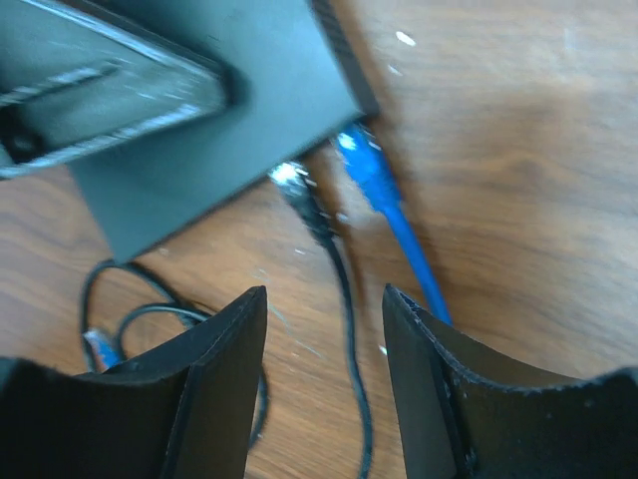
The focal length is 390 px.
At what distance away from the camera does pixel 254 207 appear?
19.2 centimetres

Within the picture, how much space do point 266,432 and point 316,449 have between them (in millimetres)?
34

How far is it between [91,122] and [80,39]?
24mm

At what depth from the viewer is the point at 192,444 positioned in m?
0.068

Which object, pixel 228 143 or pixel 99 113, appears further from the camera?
pixel 228 143

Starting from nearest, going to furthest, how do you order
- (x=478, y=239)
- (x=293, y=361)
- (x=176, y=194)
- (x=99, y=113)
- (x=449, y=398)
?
(x=449, y=398) → (x=99, y=113) → (x=478, y=239) → (x=176, y=194) → (x=293, y=361)

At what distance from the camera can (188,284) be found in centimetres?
22.9

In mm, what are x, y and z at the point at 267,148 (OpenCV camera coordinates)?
(-23, -37, 150)

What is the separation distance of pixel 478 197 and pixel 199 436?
12.2cm

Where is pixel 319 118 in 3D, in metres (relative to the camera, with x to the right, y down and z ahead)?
(-0.003, -0.045, 0.137)

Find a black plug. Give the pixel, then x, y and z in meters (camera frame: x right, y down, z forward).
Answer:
(297,190), at (-0.012, -0.023, 0.161)

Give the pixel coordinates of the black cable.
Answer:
(346,294)

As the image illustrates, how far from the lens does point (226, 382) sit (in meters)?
0.089

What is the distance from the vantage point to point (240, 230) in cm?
20.0

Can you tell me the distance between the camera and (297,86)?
5.40 inches

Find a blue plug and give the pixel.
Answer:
[361, 160]

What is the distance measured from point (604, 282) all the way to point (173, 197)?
0.579 ft

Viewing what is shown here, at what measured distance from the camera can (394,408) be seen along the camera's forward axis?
7.58 inches

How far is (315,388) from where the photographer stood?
0.690ft

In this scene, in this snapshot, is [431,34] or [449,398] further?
[431,34]
